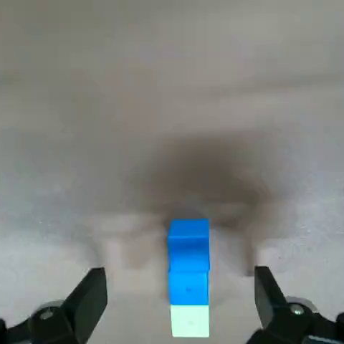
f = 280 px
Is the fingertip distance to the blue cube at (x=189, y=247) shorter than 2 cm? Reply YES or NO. NO
